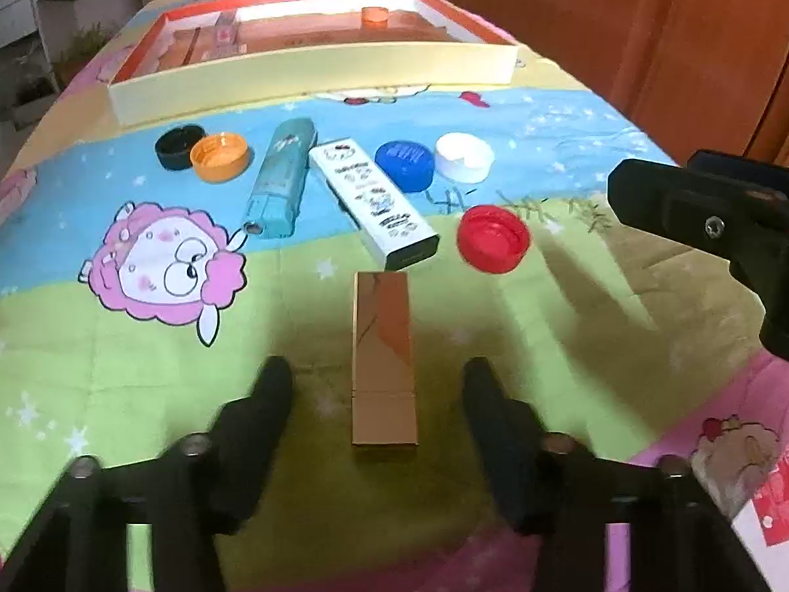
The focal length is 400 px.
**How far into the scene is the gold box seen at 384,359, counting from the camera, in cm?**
Somewhere near 11.5 centimeters.

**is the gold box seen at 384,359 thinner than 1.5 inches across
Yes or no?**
yes

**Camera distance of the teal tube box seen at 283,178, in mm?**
It's roughly 175 millimeters from the lens.

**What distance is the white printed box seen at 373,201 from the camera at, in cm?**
The depth is 16.9 centimeters.

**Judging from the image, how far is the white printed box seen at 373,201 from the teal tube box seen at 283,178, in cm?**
That's roughly 4.3 centimeters.

